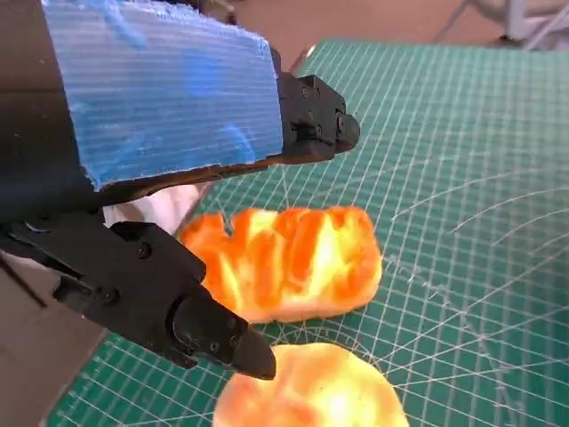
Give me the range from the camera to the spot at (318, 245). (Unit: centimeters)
17.0
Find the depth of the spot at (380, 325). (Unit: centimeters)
18.6
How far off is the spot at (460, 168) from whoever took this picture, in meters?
0.246
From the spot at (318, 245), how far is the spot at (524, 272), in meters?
0.120
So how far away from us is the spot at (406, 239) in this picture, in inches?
8.5
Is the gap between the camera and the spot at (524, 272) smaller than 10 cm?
no
